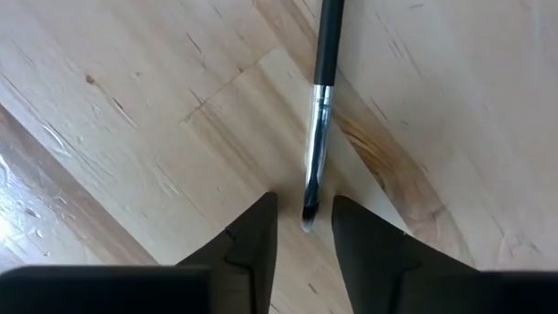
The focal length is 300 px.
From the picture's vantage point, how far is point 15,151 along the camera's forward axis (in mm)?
99

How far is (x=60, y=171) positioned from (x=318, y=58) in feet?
0.31

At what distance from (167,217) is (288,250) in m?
0.05

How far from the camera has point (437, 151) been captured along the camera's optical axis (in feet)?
0.33

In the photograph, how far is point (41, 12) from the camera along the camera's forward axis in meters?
0.09

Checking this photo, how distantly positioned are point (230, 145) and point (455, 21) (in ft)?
0.26

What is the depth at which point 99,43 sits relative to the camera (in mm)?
91

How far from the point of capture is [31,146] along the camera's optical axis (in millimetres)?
98

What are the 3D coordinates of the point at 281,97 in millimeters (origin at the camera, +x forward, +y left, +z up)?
(97, -1, 19)

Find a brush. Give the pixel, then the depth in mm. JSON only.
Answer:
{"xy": [320, 104], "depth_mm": 95}

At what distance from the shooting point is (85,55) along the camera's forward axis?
0.09 metres

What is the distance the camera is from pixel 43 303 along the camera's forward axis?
0.117 ft

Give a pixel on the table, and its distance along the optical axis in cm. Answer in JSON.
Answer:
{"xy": [124, 131], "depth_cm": 9.8}

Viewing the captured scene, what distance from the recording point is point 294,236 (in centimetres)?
10.9

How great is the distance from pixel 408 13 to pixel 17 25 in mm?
118

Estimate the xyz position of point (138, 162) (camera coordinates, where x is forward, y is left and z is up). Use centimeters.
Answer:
(10.1, 4.8, -0.2)
